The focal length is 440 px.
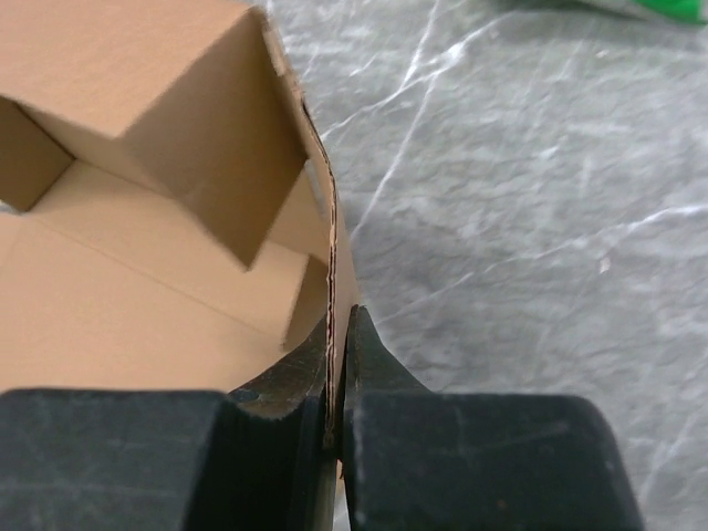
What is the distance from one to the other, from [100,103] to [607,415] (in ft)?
0.96

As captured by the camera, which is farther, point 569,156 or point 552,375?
point 569,156

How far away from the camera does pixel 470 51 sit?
32.2cm

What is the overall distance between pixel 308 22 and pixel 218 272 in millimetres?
220

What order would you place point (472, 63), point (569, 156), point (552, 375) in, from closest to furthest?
point (552, 375)
point (569, 156)
point (472, 63)

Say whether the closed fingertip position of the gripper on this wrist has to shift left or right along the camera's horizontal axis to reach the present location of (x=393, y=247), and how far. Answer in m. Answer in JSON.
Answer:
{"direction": "right", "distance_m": 0.026}

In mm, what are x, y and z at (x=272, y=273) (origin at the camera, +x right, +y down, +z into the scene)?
(-54, 6, 260)

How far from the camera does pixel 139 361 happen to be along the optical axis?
0.870 ft

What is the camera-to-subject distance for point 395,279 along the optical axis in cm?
29.5

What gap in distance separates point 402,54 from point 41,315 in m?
0.31

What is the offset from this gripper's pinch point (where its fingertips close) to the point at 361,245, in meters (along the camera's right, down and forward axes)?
(0.004, -0.031, 0.154)

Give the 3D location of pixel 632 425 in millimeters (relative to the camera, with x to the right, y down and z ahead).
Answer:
(160, 96, 255)

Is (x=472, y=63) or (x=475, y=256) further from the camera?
(x=472, y=63)

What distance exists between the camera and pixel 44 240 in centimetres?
28.0

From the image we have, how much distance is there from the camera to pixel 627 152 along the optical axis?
289 millimetres

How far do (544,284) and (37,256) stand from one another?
1.077 ft

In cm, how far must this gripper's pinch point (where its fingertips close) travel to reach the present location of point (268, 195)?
5.6

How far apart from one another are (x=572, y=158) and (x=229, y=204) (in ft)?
0.79

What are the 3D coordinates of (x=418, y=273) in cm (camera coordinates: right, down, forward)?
(3.8, 0.7, 29.3)

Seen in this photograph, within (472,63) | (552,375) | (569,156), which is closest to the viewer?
(552,375)

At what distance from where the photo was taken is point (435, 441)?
32 mm

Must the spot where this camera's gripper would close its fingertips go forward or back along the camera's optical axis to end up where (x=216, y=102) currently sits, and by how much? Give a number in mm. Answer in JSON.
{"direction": "back", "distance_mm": 26}

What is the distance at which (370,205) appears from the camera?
1.013ft

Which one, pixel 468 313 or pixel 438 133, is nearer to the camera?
pixel 468 313

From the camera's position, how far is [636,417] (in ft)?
0.84

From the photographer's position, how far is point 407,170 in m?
0.31

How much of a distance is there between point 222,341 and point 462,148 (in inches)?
8.14
